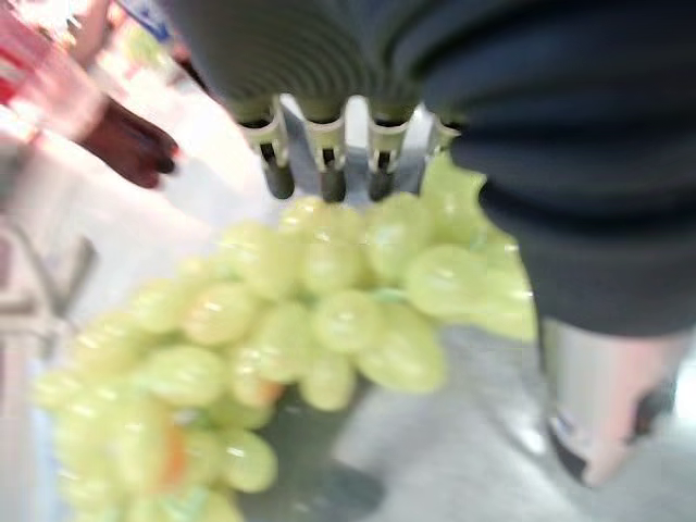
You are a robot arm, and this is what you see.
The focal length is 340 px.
**Question:** How much farther into the scene does the spot at pixel (438, 319) lie than the spot at pixel (621, 265) (m)? Round it. Leave out the unit.
**Answer:** 0.08

**Question:** Depth of the spot at pixel (593, 461) from the viewer (m)? Round it. Leave out the unit.
**Answer:** 0.09

**Question:** camera to the spot at pixel (301, 422) distance pls
Answer in m. Round it. Leave out the unit.
**Answer:** 0.16

